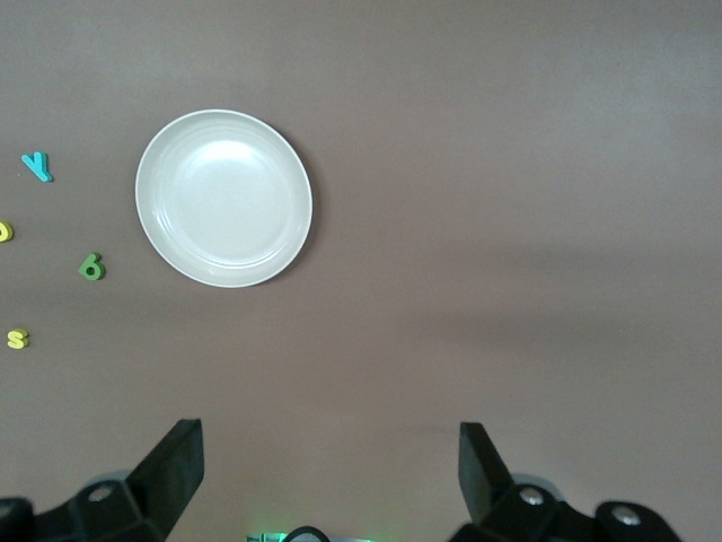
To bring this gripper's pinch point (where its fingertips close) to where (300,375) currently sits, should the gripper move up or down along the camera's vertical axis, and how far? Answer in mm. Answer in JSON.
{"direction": "down", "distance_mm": 75}

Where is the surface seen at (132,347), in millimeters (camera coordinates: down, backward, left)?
(97, -568, 303)

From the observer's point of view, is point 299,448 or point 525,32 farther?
point 299,448

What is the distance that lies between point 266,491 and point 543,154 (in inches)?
23.04

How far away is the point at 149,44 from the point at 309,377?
430mm

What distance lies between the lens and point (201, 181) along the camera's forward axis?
1.639 ft

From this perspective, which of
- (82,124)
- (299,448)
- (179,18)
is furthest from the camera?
(299,448)

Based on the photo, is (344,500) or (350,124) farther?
(344,500)

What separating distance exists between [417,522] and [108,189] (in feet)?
2.023

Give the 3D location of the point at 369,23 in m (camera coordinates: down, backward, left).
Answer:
(-0.263, -0.458, -0.006)

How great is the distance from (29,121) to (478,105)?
50.5cm

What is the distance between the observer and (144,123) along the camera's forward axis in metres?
0.488

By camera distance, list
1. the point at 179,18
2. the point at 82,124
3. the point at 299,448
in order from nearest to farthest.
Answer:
1. the point at 179,18
2. the point at 82,124
3. the point at 299,448

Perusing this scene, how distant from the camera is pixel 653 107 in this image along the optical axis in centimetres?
47.8

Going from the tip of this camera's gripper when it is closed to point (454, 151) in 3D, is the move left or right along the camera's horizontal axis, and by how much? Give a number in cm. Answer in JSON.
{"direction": "right", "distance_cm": 11.3}

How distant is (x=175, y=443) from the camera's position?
0.428 ft

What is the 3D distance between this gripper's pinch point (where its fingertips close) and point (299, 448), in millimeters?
488

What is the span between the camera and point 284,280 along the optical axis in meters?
0.538

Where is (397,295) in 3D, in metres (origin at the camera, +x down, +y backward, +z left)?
(0.028, -0.542, -0.042)

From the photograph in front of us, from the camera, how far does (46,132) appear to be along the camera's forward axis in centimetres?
49.2

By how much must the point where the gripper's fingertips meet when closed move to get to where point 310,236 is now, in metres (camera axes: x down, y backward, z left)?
(-0.103, -0.359, 0.053)

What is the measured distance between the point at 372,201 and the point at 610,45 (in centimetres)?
30.3

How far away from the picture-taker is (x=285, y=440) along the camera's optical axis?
605 millimetres

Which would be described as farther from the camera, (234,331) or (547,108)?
(234,331)

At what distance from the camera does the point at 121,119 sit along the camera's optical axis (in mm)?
487

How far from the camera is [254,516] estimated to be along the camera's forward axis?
0.644m

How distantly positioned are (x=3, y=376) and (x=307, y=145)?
1.687 feet
